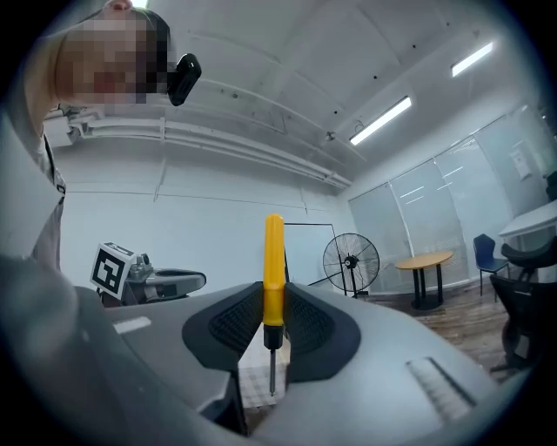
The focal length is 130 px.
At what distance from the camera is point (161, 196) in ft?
4.294

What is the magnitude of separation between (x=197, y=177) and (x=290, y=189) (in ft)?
5.328

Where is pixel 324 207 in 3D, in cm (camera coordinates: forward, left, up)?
(286.8, -106.6, 29.0)

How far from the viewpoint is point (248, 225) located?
5.960 feet

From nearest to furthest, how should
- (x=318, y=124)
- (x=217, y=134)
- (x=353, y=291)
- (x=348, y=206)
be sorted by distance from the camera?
(x=217, y=134) → (x=353, y=291) → (x=318, y=124) → (x=348, y=206)

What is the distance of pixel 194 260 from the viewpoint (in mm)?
1322

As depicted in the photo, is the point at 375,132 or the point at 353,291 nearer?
the point at 353,291

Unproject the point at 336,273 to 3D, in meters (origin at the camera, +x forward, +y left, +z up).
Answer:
(1.748, -0.866, -0.781)

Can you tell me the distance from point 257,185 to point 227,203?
61.2cm

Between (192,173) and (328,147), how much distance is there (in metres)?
2.847

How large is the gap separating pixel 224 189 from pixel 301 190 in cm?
153.7

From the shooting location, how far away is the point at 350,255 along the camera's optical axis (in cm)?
157.4

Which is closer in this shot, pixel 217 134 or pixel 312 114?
pixel 217 134

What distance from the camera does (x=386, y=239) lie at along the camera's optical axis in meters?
2.242

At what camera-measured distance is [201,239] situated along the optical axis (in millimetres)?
1438

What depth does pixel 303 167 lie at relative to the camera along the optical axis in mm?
2227

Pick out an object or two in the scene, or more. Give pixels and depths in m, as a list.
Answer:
- screwdriver (274, 278): 0.107 m

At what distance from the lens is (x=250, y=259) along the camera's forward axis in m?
1.669
